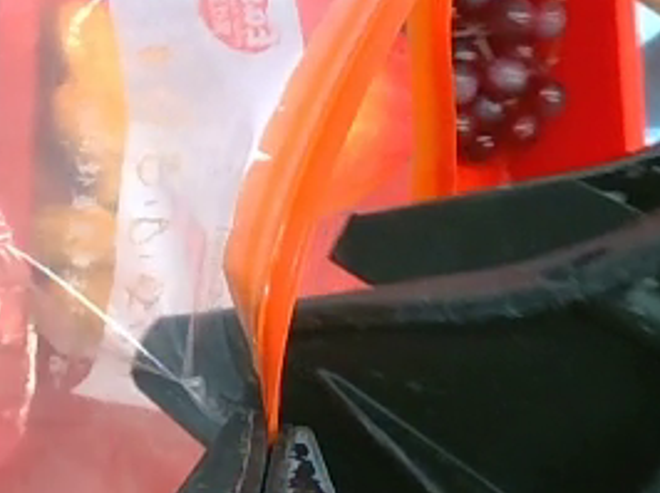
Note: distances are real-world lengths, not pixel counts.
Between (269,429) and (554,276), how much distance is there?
0.148 ft

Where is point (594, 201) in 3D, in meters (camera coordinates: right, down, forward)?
(0.058, -0.010, 0.214)

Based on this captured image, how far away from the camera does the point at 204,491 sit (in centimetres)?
11.0

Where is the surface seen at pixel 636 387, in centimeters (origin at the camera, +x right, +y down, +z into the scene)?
(3.9, 1.8, 12.4)

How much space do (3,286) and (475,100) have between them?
8.92 inches

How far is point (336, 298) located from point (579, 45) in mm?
360

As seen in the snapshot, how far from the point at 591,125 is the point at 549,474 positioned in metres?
0.351

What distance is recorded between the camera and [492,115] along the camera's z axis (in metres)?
0.450

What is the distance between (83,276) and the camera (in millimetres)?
330

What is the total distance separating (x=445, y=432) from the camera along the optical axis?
0.451ft

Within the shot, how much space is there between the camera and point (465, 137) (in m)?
0.450

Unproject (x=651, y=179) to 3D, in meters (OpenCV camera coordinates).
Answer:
(0.069, -0.014, 0.210)

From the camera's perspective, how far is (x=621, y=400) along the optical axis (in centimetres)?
12.5

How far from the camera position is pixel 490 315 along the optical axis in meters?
0.131

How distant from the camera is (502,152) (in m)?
0.494

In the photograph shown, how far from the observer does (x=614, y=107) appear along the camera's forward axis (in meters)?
0.449
